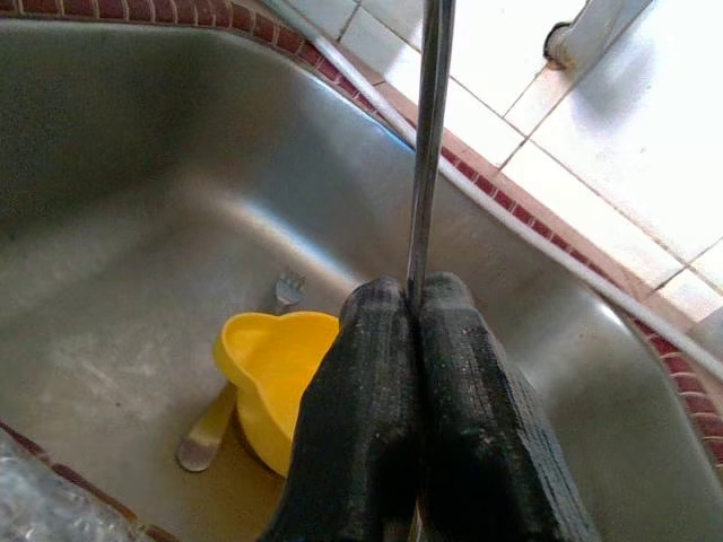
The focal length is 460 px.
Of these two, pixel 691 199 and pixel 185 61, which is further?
pixel 691 199

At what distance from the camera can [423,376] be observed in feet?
0.23

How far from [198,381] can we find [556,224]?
0.32 metres

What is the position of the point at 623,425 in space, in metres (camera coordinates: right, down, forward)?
(0.185, 0.114, 0.320)

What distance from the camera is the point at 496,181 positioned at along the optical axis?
390 mm

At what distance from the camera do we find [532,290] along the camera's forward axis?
370 millimetres

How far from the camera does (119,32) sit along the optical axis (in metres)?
0.23

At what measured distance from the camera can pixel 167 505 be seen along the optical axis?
0.754 feet

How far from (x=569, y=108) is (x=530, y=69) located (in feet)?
0.16

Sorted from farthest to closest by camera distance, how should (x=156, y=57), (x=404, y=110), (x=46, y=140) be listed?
(x=404, y=110) → (x=156, y=57) → (x=46, y=140)

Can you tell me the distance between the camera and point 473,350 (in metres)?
0.07

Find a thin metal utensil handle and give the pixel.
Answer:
[429, 136]

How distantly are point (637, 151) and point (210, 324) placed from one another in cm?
38.0

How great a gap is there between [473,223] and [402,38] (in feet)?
0.60

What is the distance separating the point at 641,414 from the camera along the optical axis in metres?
0.31

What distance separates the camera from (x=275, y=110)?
13.90 inches

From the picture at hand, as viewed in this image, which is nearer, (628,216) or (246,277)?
(246,277)

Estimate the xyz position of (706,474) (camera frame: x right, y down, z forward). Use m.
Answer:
(0.195, 0.119, 0.256)
